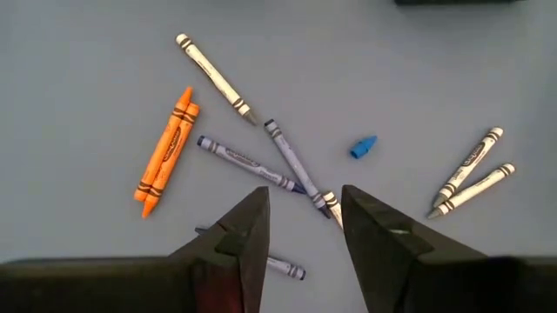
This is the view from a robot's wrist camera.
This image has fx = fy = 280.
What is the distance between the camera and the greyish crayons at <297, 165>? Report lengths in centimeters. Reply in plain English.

22.2 cm.

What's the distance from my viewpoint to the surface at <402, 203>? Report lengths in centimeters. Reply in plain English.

Maybe 23.8 cm.

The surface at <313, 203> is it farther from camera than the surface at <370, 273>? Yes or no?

Yes

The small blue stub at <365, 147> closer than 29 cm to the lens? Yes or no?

Yes

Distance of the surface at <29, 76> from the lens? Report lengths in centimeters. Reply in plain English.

20.7 cm, roughly.

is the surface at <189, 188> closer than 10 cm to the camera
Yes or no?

No

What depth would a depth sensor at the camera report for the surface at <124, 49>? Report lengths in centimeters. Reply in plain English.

Estimated at 21.5 cm.

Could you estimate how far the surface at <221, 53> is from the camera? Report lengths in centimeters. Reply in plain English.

Approximately 22.4 cm.

